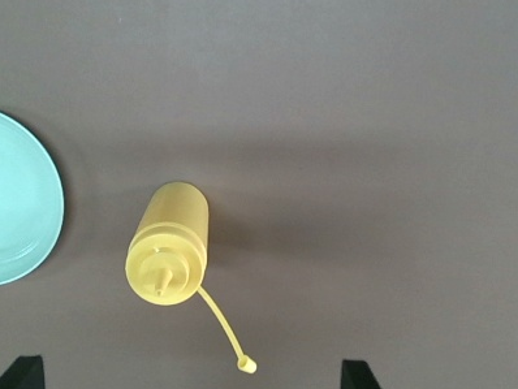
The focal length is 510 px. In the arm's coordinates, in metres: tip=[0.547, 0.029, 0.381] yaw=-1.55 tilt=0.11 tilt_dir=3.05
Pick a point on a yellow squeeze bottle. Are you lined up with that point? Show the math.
Yellow squeeze bottle: pixel (167, 243)
Where the gripper would land: (221, 163)
Error right in the image: about -0.039 m
Error up in the image: about -0.034 m
Image right, in the arm's axes = (cos(yaw), sin(yaw)) = (cos(-1.55), sin(-1.55)) = (0.021, -1.000)
Image up, in the arm's axes = (-sin(yaw), cos(yaw)) = (1.000, 0.021)
Move = error right * image right + error up * image up = -0.039 * (0.021, -1.000) + (-0.034) * (1.000, 0.021) = (-0.035, 0.038) m
Goal = tip + move = (0.547, 0.029) + (-0.035, 0.038) = (0.512, 0.067) m
Distance to move = sqrt((-0.035)^2 + 0.038^2) = 0.052 m
Lined up (within 0.02 m)? 0.052 >= 0.02, so no
